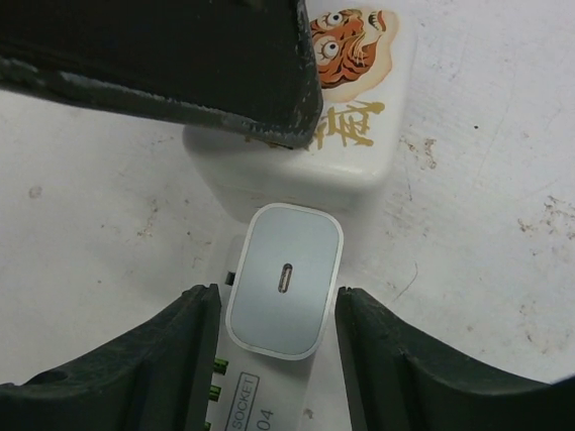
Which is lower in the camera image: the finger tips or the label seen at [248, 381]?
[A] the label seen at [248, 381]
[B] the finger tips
A
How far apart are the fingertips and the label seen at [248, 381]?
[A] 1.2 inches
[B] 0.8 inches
A
